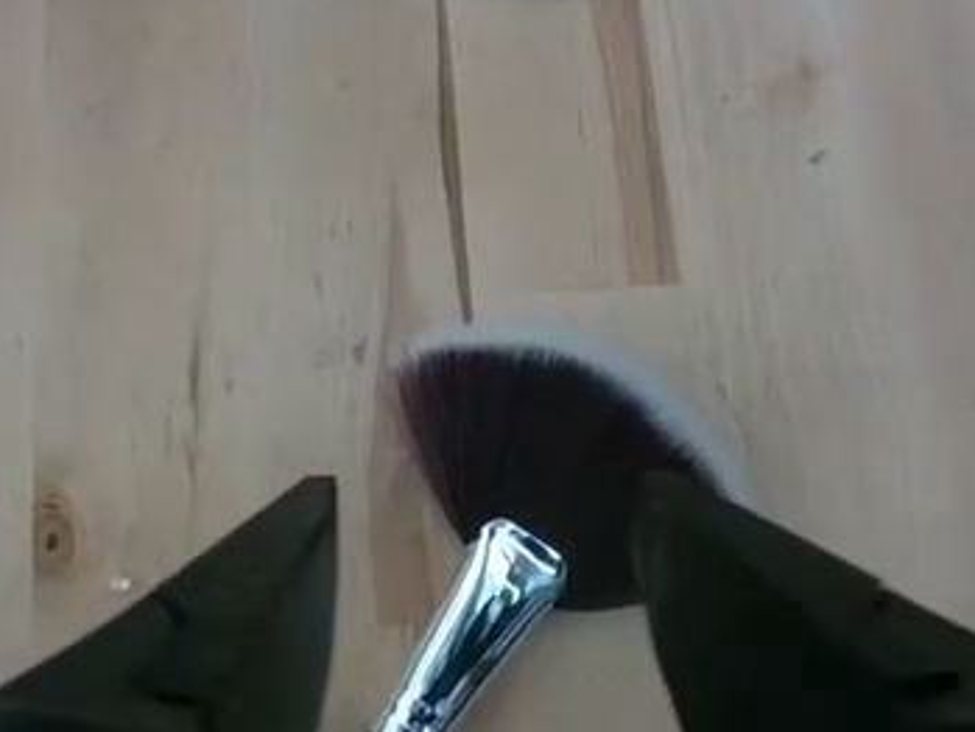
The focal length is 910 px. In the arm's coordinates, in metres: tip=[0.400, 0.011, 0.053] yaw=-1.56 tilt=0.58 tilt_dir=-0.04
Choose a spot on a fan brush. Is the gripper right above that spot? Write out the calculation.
Fan brush: pixel (526, 470)
Spot straight below the gripper: (454, 528)
Offset right in the picture: about 0.014 m
Offset up in the picture: about 0.011 m
Picture right, in the arm's axes = (cos(yaw), sin(yaw)) = (cos(-1.56), sin(-1.56)) = (0.011, -1.000)
Picture up, in the arm's axes = (-sin(yaw), cos(yaw)) = (1.000, 0.011)
Move = offset right * picture right + offset up * picture up = 0.014 * (0.011, -1.000) + 0.011 * (1.000, 0.011) = (0.011, -0.014) m
Target = tip + move = (0.400, 0.011) + (0.011, -0.014) = (0.411, -0.003) m
Distance to move = sqrt(0.011^2 + (-0.014)^2) = 0.018 m
Lined up (within 0.02 m)? 0.018 < 0.02, so yes
